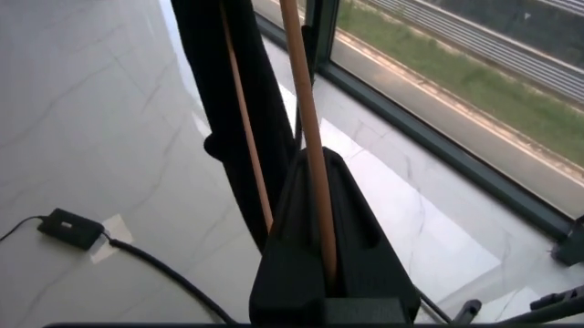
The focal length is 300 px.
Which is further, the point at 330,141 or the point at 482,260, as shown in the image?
the point at 330,141

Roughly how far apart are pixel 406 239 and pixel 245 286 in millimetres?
629

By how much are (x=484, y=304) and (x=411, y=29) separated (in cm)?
108.9

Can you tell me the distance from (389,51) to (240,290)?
3.954 feet

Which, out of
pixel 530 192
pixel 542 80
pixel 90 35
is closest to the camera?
pixel 542 80

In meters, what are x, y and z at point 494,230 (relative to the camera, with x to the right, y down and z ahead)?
(0.805, 0.260, 1.152)

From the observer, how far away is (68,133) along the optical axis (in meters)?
1.324

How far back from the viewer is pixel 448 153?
1.311 meters

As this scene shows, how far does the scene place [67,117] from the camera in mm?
1380

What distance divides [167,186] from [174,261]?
1.072 feet

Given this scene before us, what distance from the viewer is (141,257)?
1028 millimetres

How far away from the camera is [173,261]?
103.2 cm

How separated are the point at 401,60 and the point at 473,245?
2.767 feet

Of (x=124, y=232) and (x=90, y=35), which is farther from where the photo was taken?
(x=90, y=35)

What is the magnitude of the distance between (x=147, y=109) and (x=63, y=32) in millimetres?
908

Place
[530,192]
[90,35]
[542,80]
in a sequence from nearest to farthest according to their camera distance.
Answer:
[542,80] → [530,192] → [90,35]

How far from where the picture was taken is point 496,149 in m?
1.216

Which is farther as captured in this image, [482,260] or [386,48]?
[386,48]

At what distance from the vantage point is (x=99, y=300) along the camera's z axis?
0.942 meters

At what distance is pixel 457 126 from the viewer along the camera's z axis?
1298 mm

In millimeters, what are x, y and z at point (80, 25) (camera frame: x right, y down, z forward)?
(-1328, -884, 1827)

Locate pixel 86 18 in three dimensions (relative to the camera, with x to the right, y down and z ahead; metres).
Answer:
(-1.325, -0.946, 1.871)

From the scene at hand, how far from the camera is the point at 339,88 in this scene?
161.7 centimetres
